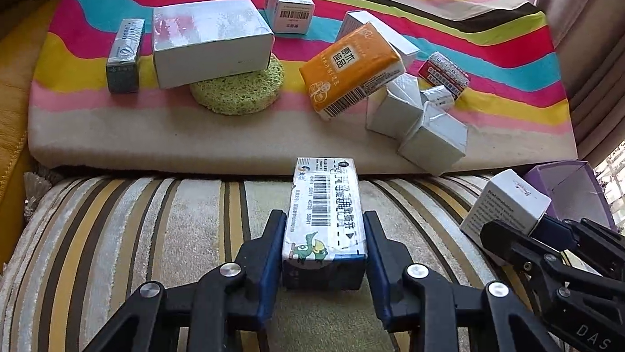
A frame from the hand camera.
If you measured straight from the large white box at pixel x=210, y=46 to the orange tissue pack at pixel x=353, y=69 with a ruler, what would you get? Round it. Answer: 10 cm
Can I get the width of the long barcode box at pixel x=324, y=212? Round it. Answer: 3 cm
Determine the distance from the striped cushion at pixel x=147, y=238 to the long barcode box at pixel x=324, y=212. Round it. Answer: 8 cm
Tell which is farther away: the striped cushion at pixel x=147, y=238 or the green sponge at pixel x=237, y=87. Answer: the green sponge
